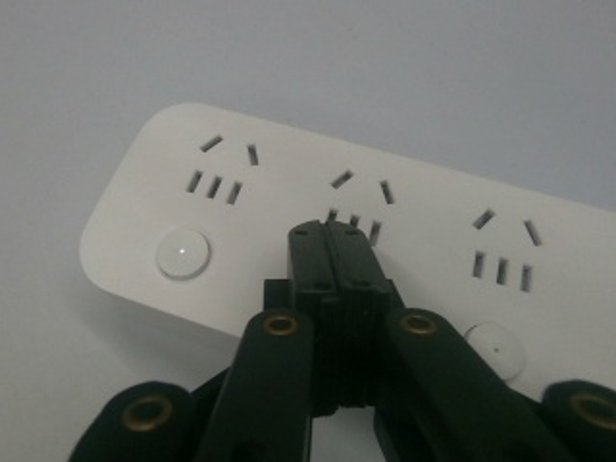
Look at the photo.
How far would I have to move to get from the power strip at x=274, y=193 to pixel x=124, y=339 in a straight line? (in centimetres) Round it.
Looks like 7 centimetres.

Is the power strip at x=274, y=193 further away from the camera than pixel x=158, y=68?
No

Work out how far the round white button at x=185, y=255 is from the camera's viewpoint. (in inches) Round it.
The round white button at x=185, y=255 sits about 4 inches away.

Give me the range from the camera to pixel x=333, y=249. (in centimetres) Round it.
9 centimetres or so.

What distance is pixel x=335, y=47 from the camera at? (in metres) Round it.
About 0.19 metres from the camera.

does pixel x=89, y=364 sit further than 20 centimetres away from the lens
No

